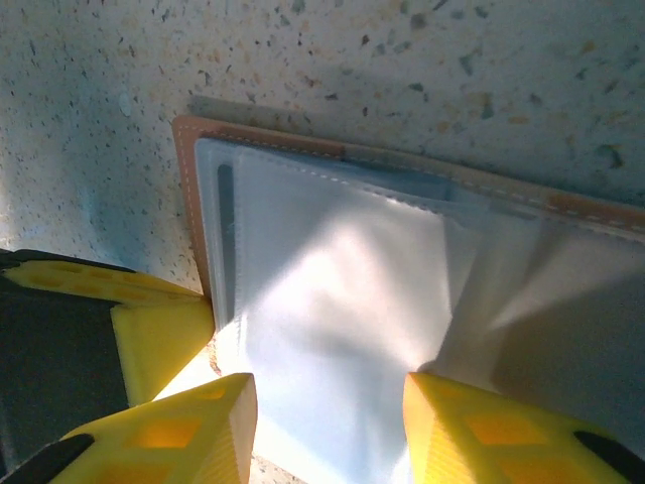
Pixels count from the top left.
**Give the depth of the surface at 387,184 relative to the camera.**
around 81 millimetres

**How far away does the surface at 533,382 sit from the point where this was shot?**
around 81 millimetres

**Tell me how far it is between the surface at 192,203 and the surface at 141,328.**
around 44 millimetres

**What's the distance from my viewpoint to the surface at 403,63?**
around 79 millimetres

